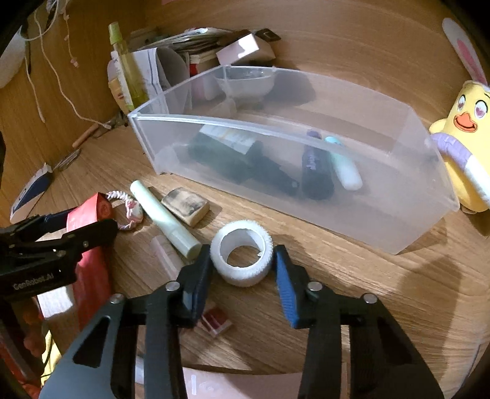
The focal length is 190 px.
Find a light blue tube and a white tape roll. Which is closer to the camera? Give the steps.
Light blue tube: pixel (344, 166), depth ≈ 8.7 cm
White tape roll: pixel (240, 233), depth ≈ 12.5 cm
Comparison: 8.7 < 12.5
Answer: light blue tube
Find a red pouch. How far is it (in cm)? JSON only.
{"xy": [92, 290], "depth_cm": 10.2}
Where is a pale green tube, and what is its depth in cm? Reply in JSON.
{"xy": [177, 234], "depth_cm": 13.3}
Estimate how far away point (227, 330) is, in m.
0.102
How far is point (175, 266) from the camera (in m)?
0.118
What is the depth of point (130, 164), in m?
0.222
